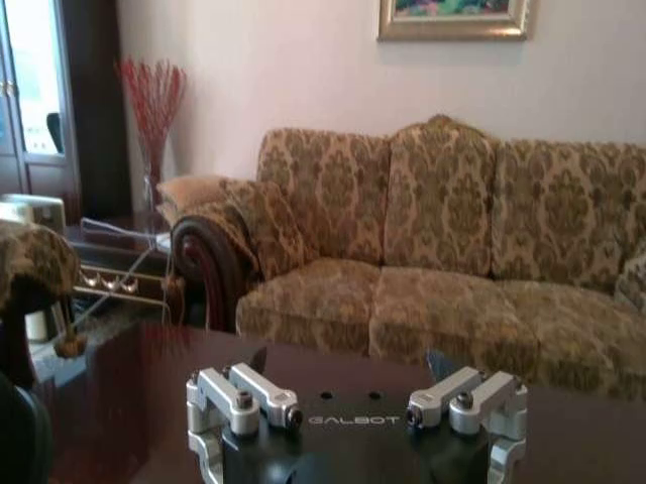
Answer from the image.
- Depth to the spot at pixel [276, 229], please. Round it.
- approx. 151 centimetres
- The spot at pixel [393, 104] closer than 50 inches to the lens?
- nope
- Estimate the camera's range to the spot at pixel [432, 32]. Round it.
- approx. 189 centimetres
